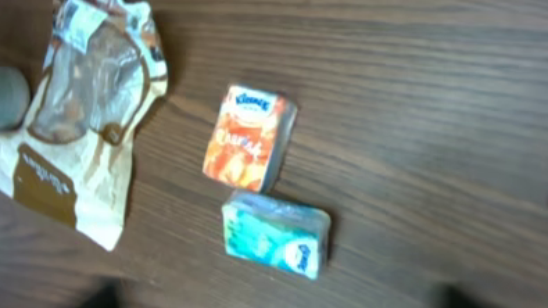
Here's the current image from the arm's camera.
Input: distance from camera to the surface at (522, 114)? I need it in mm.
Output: 296 mm
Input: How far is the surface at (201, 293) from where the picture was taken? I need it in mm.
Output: 382 mm
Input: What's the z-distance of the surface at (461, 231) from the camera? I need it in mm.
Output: 311 mm
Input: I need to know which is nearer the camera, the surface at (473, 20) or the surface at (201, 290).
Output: the surface at (473, 20)
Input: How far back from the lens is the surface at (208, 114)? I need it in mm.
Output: 379 mm
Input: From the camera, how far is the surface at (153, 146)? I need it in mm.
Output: 398 mm
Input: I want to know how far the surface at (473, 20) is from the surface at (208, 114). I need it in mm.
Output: 216 mm
